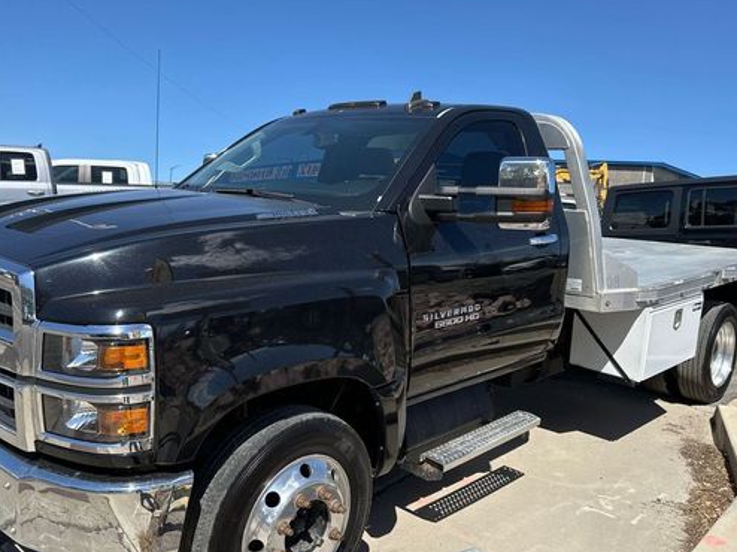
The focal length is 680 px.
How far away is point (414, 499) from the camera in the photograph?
373 cm

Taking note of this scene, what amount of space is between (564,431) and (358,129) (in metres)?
2.78

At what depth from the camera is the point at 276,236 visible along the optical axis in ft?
8.22

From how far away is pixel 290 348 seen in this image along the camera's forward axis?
2362mm

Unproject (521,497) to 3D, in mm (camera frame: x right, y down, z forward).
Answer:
(870, 1261, 3844)

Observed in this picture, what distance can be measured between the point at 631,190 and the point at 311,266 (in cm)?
809

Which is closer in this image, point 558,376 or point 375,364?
point 375,364

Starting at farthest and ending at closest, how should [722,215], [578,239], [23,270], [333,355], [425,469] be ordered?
[722,215] > [578,239] > [425,469] > [333,355] > [23,270]

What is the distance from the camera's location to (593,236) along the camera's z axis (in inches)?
163

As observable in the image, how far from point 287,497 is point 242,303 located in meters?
0.74

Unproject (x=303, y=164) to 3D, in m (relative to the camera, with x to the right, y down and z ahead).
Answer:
(-0.34, -0.58, 3.52)

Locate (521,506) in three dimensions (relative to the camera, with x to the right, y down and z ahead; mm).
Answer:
(845, 1274, 3732)

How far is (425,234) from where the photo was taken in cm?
301

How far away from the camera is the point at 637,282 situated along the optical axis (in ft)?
14.1

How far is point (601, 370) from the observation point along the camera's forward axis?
4.42 metres

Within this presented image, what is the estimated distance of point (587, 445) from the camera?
15.5 feet

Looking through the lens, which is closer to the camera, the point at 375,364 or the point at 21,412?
the point at 21,412

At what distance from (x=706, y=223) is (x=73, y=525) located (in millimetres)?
8526

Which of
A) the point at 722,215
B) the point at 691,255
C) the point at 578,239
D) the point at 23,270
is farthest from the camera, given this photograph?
the point at 722,215

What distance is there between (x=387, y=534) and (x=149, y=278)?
1947mm

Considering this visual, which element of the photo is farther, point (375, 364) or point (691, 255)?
point (691, 255)

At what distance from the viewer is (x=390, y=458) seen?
292cm

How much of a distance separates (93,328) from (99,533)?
655 mm
